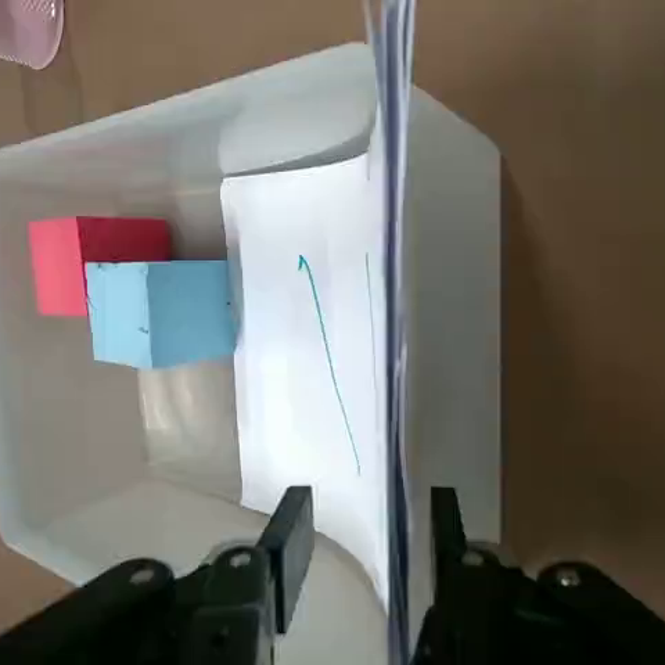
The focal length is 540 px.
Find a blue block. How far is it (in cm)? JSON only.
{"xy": [158, 315], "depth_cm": 30.0}
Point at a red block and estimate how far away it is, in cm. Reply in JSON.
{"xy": [67, 243], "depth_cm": 32.9}
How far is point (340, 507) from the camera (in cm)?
31.6
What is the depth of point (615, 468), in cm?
23.1
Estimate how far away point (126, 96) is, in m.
0.374
